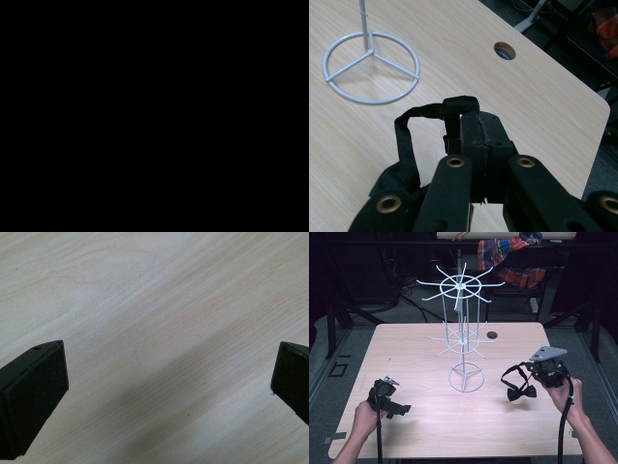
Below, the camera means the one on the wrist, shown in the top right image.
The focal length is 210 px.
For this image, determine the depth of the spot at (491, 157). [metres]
It's about 0.08 metres away.

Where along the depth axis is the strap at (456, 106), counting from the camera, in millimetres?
About 127 millimetres from the camera.

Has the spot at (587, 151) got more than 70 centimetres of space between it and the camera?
no

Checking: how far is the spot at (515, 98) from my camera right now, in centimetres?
The camera is 38 centimetres from the spot at (515, 98).

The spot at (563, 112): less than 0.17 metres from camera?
no

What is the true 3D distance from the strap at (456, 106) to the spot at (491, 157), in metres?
It's about 0.05 metres.

